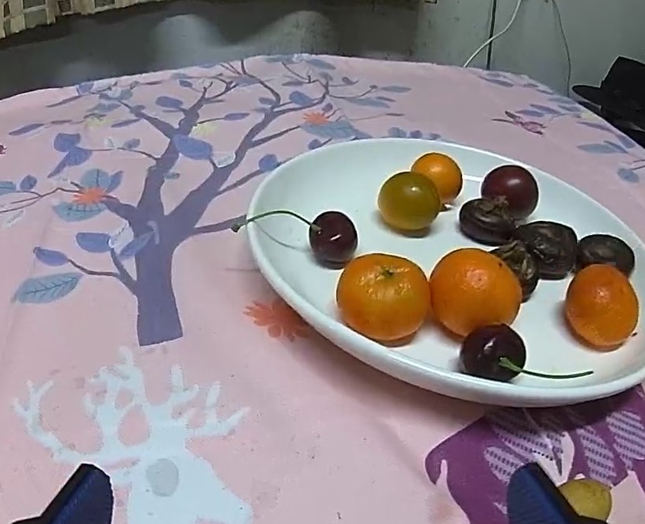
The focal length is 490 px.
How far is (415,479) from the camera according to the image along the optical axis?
17.0 cm

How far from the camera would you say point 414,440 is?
0.185 meters

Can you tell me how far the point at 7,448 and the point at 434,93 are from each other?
58.9cm

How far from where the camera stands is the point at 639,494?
165 mm

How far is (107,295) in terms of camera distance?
249 millimetres

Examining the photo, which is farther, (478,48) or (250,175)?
(478,48)

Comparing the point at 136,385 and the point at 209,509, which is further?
the point at 136,385

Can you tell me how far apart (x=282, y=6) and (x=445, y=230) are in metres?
0.884

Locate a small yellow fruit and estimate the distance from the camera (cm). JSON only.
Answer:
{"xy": [589, 499], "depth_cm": 14.3}

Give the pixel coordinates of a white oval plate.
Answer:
(292, 290)

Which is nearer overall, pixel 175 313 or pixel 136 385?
pixel 136 385

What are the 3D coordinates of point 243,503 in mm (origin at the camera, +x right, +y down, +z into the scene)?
(-29, 87, 159)

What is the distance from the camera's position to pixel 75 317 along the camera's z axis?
0.233 m

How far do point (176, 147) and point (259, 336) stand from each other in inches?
9.69

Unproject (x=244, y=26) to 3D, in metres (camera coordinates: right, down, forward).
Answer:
(-0.167, -0.529, 0.987)

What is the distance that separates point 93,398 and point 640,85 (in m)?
1.346

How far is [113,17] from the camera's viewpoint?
88.6 centimetres

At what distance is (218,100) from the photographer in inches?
19.84

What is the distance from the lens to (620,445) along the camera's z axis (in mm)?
185
